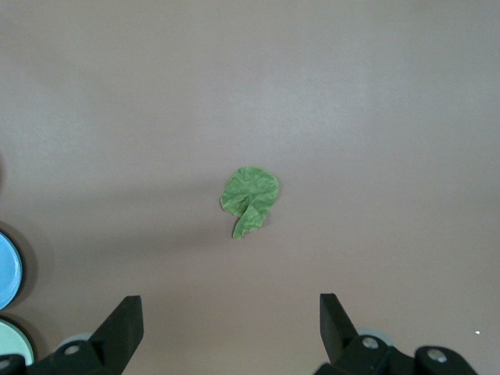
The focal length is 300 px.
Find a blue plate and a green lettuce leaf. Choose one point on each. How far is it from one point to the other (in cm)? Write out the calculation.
Blue plate: pixel (14, 269), depth ≈ 60.1 cm
Green lettuce leaf: pixel (248, 197), depth ≈ 59.4 cm
Offset in the image plane ≈ 49.3 cm
Depth offset = 60.1 − 59.4 = 0.7 cm
Distance = √(offset in the image plane² + depth offset²) = √(49.3² + 0.7²) = 49.3 cm
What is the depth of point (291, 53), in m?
0.556
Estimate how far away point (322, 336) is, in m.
0.142
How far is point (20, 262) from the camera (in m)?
0.591
